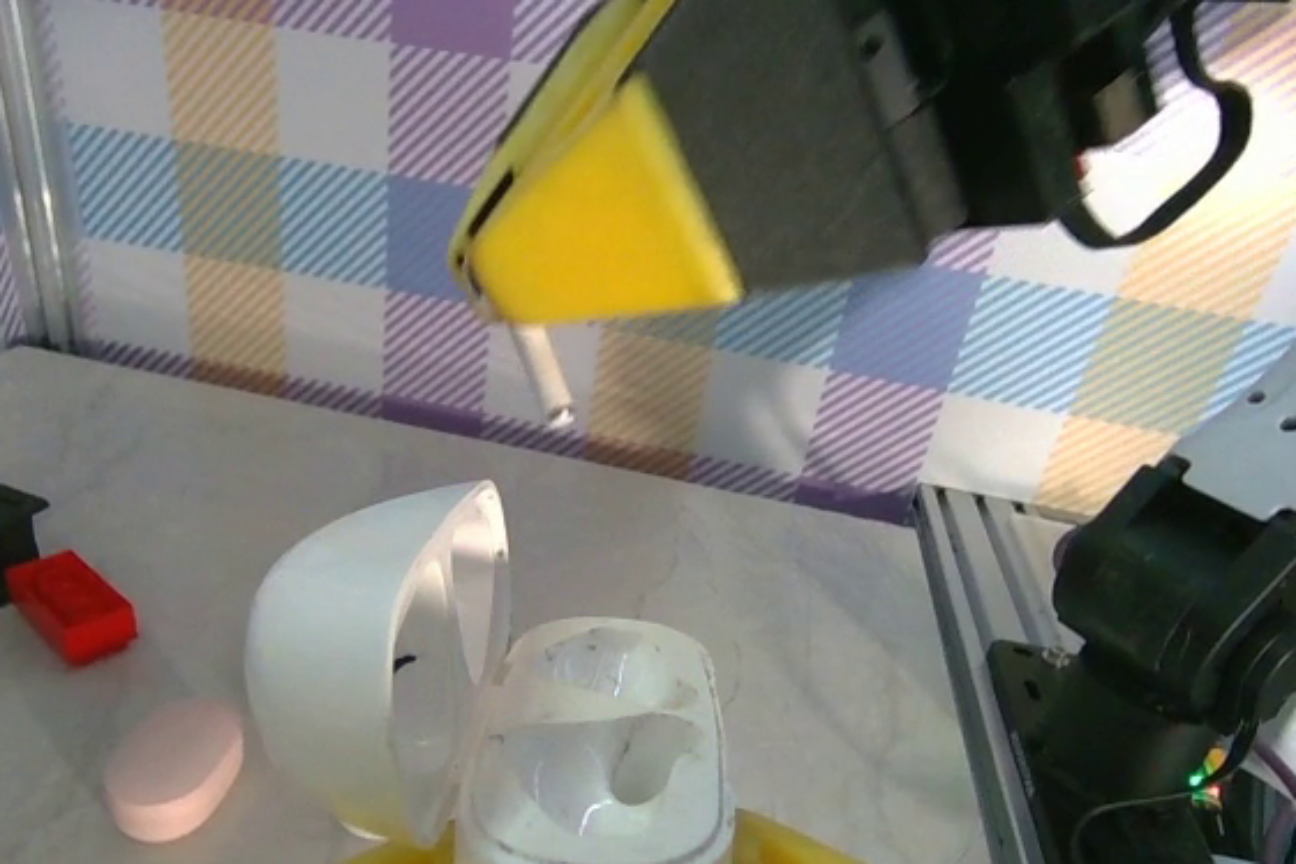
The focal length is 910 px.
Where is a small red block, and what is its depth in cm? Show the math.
Pixel: (79, 613)
Edges: (40, 634), (99, 575)
Span in pixels = sqrt((99 - 40)^2 + (634 - 575)^2) = 83 px
Actual span ≈ 3.7 cm
Depth = focal length * actual span / span in pixels = 910 * 3.7 / 83 = 40.6 cm
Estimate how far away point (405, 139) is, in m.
0.663
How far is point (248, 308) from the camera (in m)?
0.752
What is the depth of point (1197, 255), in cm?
59.9
